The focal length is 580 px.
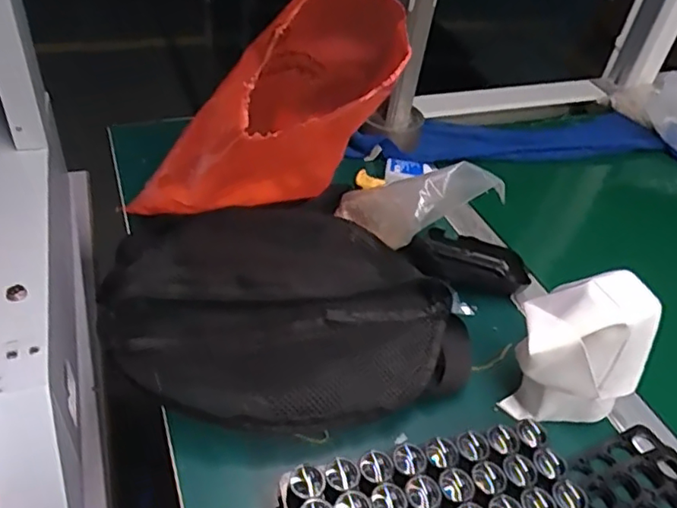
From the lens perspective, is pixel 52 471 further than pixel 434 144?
No

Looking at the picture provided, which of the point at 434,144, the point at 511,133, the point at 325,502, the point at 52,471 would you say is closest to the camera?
the point at 325,502

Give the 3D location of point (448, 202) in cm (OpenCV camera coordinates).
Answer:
(10.5, -4.9, 55.4)

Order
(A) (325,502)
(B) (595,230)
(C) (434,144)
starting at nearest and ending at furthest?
(A) (325,502) → (C) (434,144) → (B) (595,230)

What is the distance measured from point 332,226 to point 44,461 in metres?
0.321

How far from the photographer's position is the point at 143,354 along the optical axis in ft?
1.546

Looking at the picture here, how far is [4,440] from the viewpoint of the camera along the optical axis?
17.79 inches

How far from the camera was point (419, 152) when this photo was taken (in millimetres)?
744

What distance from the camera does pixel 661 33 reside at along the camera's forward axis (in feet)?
3.017

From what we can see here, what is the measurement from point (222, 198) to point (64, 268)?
340 mm

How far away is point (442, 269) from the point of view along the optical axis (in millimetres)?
586

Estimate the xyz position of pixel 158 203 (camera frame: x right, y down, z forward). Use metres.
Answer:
(-0.182, -0.051, 0.574)

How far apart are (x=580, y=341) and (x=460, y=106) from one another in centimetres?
54.3

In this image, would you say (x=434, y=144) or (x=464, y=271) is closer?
(x=464, y=271)

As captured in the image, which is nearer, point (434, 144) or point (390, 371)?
point (390, 371)

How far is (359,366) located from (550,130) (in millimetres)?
581

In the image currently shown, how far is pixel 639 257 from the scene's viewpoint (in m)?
0.946

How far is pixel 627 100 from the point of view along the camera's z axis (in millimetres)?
929

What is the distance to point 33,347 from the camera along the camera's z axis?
49.0cm

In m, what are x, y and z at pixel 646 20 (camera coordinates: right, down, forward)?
(0.486, -0.370, 0.933)

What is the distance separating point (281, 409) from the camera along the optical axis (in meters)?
0.430

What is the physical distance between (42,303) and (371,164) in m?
0.412

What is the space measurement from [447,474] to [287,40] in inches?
16.09
